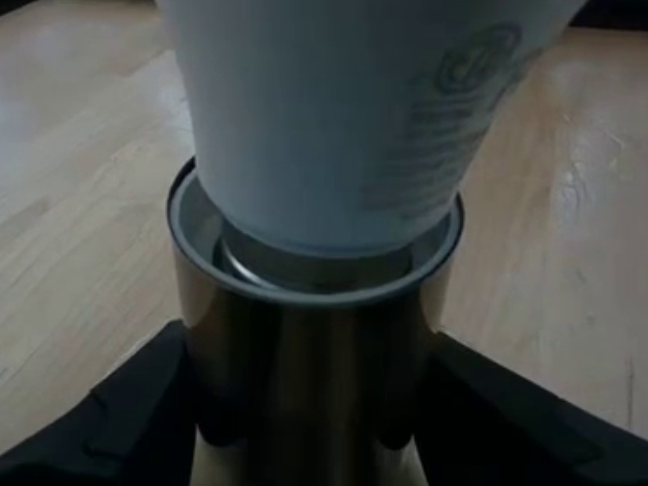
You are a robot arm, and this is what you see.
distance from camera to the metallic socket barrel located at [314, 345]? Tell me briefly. About 0.071m from the camera.
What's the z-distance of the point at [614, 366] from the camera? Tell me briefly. About 0.152m from the camera.
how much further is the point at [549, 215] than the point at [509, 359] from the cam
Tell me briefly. by 0.050m
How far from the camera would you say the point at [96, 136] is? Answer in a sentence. The camera is 0.246m from the point at [96, 136].
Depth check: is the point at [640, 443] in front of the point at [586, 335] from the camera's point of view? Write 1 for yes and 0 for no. 1
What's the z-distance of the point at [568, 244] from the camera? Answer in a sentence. Its depth is about 0.191m.
